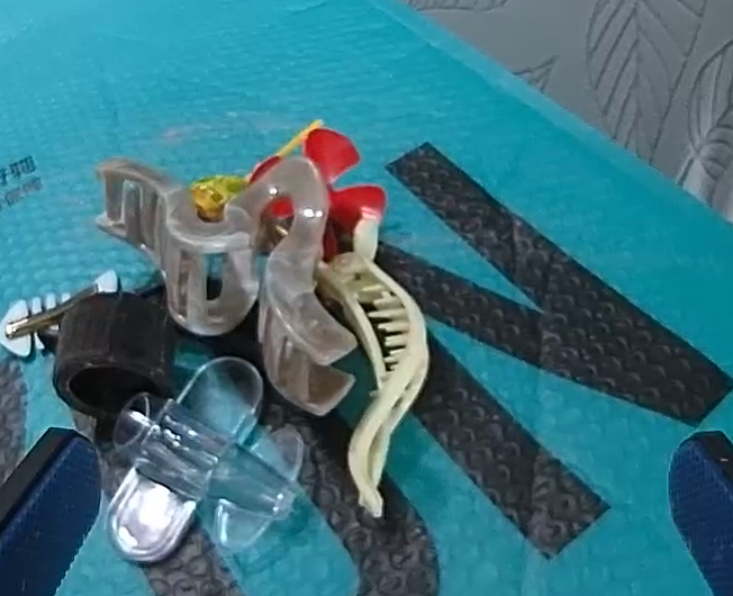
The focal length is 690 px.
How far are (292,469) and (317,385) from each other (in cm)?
3.9

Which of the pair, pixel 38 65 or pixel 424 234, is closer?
pixel 424 234

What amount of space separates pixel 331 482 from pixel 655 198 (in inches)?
6.70

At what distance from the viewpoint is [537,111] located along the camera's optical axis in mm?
307

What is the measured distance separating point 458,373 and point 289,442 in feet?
0.201

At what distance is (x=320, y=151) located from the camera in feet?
0.836

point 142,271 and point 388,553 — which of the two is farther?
point 142,271

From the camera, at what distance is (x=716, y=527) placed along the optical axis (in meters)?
0.091

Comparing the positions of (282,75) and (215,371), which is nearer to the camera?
(215,371)

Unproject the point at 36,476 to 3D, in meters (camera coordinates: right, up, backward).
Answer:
(-0.050, -0.028, -0.094)

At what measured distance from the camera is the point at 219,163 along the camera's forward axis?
0.311 metres

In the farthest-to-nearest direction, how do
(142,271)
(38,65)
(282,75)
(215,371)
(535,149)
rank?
(38,65), (282,75), (535,149), (142,271), (215,371)

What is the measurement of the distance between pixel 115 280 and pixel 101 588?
124 millimetres

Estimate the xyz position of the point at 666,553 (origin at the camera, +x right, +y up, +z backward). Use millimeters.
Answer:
(86, -77, -180)

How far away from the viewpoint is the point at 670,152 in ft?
1.267

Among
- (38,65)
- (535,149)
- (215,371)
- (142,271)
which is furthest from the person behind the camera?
(38,65)

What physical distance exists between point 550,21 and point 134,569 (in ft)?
1.333

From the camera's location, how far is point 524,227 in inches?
10.62

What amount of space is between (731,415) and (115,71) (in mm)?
357

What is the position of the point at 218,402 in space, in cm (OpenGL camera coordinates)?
(-5.0, -3.6, -23.0)

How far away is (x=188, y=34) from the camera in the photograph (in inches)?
15.15

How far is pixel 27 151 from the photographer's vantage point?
331 millimetres

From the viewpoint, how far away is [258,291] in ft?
0.662
